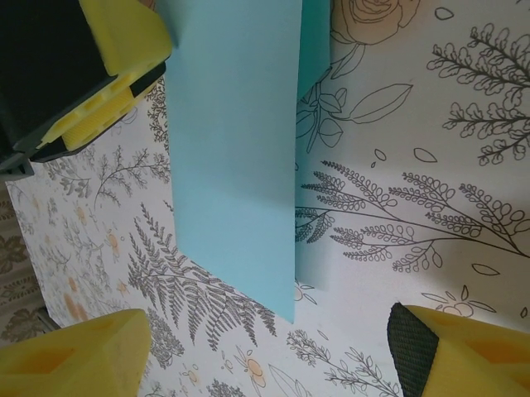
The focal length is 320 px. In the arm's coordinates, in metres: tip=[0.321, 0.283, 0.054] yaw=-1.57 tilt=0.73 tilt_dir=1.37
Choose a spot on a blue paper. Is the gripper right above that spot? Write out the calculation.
Blue paper: at (233, 72)
Spot straight below the gripper: (342, 264)
Gap right in the picture ≈ -0.046 m
Gap up in the picture ≈ 0.072 m
Picture right, in the arm's axes = (cos(yaw), sin(yaw)) = (cos(-1.57), sin(-1.57)) = (0.001, -1.000)
Picture up, in the arm's axes = (-sin(yaw), cos(yaw)) = (1.000, 0.001)
Move = gap right × picture right + gap up × picture up = -0.046 × (0.001, -1.000) + 0.072 × (1.000, 0.001) = (0.072, 0.046) m
Target = tip + move = (0.321, 0.283) + (0.072, 0.046) = (0.393, 0.329) m
Distance to move = √(0.072² + 0.046²) = 0.085 m
Lined up (within 0.02 m)? 0.085 ≥ 0.02, so no
